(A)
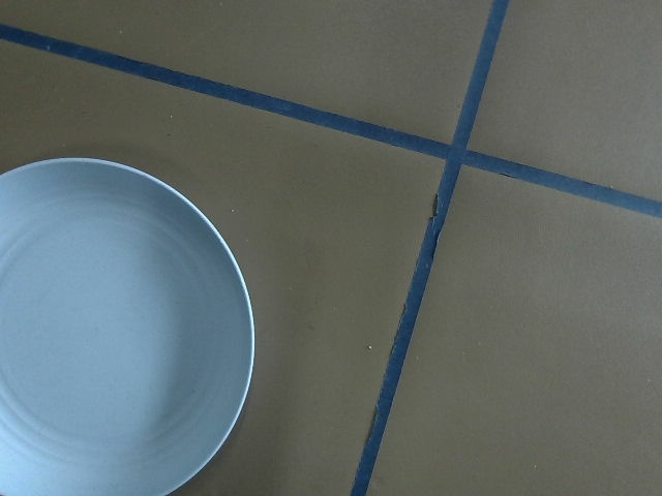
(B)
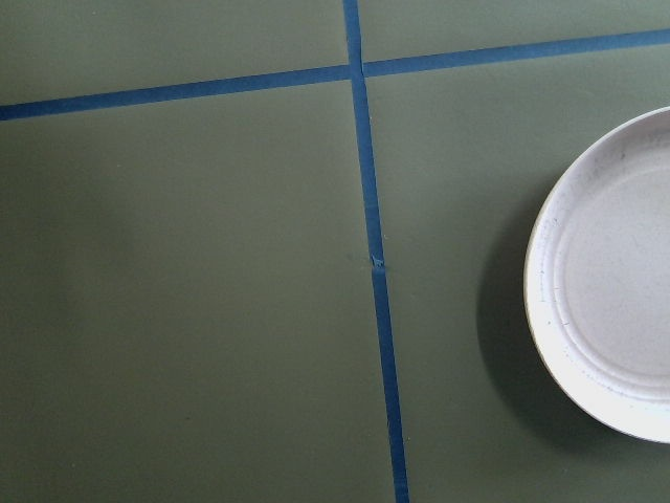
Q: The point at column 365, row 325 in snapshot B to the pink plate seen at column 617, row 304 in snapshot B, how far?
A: 7.1 inches
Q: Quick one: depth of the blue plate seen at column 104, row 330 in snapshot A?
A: 12.6 inches
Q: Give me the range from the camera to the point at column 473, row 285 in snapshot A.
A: 12.6 inches
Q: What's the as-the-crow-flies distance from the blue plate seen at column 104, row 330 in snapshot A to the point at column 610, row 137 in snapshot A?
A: 14.2 inches
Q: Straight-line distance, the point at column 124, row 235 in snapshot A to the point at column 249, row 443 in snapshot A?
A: 6.5 inches
